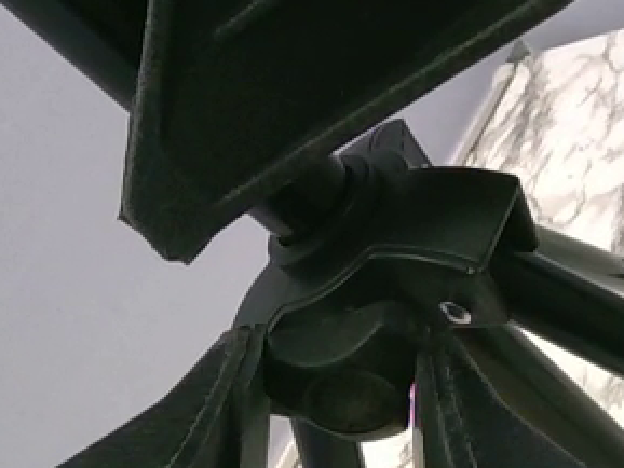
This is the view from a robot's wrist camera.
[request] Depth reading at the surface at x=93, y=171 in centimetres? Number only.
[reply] 57.9
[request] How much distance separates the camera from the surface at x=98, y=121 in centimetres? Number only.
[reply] 58.2
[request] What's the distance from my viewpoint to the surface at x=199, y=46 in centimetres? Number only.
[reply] 12.8
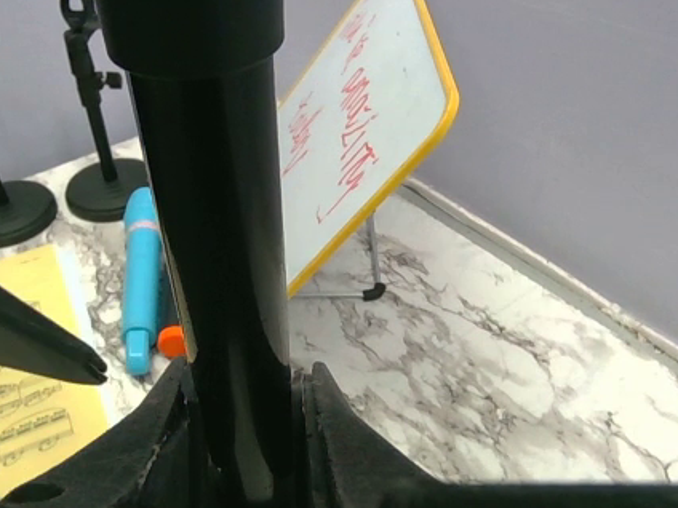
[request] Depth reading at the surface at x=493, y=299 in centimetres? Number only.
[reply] 59.9
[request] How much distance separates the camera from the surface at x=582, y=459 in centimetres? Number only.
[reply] 46.9
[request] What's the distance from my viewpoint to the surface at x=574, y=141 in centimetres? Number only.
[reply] 56.3
